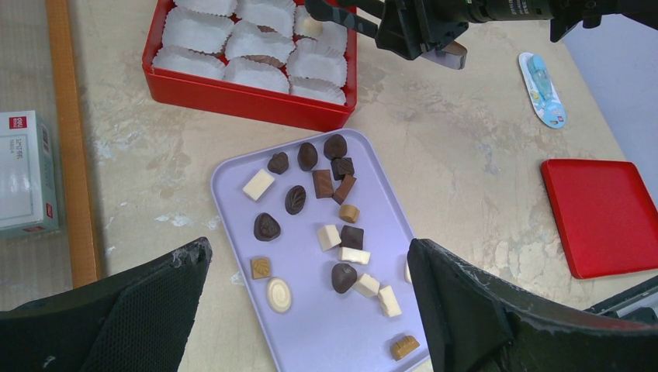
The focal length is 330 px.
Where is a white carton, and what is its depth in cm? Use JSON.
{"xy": [28, 201], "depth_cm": 28.6}
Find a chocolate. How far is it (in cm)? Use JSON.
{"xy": [344, 273], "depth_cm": 38.0}
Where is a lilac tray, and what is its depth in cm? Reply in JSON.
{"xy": [334, 335], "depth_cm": 37.7}
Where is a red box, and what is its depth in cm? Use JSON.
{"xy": [181, 89], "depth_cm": 37.9}
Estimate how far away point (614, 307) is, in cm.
51.9
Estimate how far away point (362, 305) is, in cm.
39.8
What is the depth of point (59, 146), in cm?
34.0
